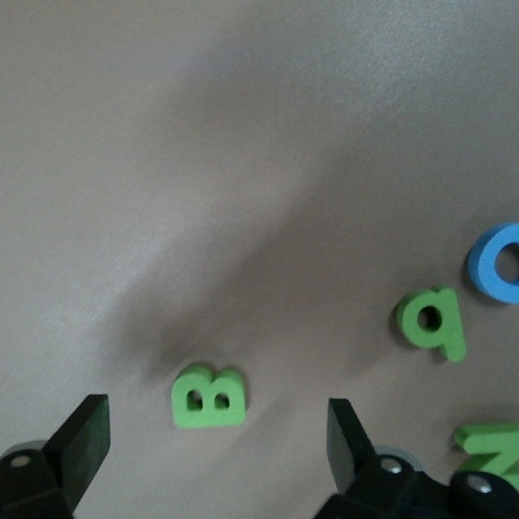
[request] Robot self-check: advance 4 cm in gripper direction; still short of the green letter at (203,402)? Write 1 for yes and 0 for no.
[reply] 0
